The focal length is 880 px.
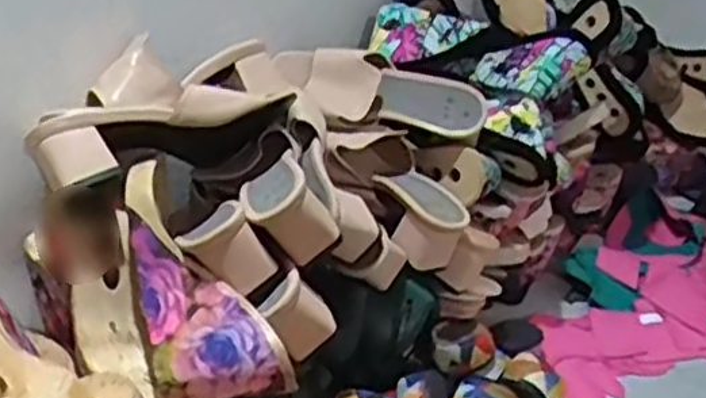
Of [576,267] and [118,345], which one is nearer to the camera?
[118,345]

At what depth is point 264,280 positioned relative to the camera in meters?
0.676

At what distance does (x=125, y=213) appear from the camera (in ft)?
2.221

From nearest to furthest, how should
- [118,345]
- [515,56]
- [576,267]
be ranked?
1. [118,345]
2. [515,56]
3. [576,267]

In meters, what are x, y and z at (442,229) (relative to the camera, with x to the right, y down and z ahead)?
(0.081, 0.028, 0.795)

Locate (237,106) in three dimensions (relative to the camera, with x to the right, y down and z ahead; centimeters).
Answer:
(-9.4, -7.5, 71.3)

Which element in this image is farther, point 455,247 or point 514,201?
point 514,201

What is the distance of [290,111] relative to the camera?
795 millimetres

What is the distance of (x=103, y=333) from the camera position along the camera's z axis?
0.682m

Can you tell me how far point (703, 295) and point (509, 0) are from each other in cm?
41.1

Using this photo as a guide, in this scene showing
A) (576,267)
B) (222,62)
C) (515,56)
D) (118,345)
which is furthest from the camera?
(576,267)

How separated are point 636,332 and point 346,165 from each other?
38.4cm

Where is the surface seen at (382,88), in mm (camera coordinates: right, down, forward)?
(29, -109, 870)

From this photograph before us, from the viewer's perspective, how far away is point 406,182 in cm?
82.2

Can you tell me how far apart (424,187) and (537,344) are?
23.1cm

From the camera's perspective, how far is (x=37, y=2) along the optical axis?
676 millimetres

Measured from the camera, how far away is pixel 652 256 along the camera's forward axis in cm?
109.3

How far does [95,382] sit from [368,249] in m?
0.261

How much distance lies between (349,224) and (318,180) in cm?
4.9

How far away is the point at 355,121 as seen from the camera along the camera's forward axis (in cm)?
85.3

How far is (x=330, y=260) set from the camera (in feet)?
2.501

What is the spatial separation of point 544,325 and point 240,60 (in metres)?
0.457

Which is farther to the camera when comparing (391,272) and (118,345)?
(391,272)
